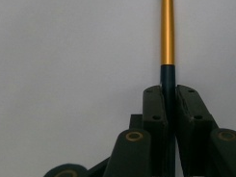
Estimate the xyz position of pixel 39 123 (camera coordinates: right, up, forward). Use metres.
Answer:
(-0.042, -0.019, 0.120)

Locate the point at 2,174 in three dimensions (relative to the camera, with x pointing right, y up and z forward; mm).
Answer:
(-62, -47, 123)

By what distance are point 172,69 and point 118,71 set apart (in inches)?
1.18

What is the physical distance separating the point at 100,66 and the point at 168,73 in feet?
0.124

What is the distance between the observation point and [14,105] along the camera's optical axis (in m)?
0.123

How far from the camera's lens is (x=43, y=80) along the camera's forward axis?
121 mm

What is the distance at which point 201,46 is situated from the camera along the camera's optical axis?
0.107m

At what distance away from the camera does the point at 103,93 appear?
0.377ft

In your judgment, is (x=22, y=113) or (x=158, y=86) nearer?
(x=158, y=86)

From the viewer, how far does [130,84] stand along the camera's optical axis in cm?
11.3

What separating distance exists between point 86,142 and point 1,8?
9.0 cm

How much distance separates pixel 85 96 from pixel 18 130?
4.1 centimetres

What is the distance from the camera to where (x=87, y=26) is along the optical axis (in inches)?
4.65

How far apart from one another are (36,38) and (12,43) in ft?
0.046

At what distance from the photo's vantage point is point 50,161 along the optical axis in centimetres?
11.8

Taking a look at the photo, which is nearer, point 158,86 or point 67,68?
point 158,86

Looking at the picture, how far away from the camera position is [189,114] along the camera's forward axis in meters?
0.071

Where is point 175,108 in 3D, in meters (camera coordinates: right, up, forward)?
(0.026, -0.009, 0.090)

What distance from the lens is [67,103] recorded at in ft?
0.387

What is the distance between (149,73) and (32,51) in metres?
0.066

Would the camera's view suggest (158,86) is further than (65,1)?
No
